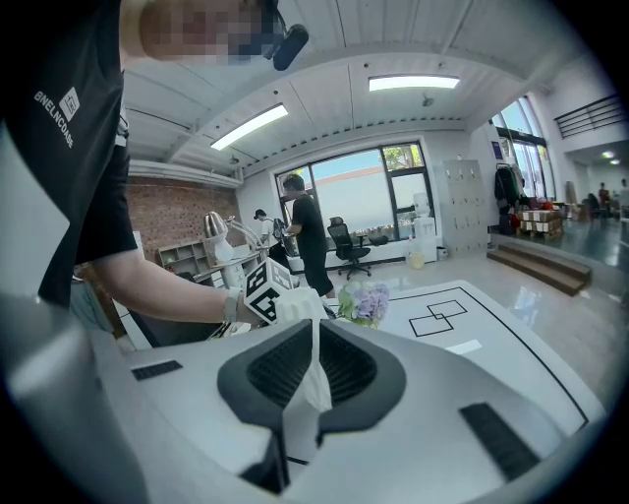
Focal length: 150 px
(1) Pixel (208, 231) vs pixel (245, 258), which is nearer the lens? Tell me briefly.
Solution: Pixel (208, 231) is the nearer one.
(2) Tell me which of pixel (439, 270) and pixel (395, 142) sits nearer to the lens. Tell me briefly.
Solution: pixel (439, 270)
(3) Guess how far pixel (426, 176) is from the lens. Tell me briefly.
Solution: Around 2.61 m.
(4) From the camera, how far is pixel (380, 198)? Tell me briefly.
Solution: It's roughly 3.01 m from the lens.
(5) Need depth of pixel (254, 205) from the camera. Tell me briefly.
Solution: Approximately 3.48 m.
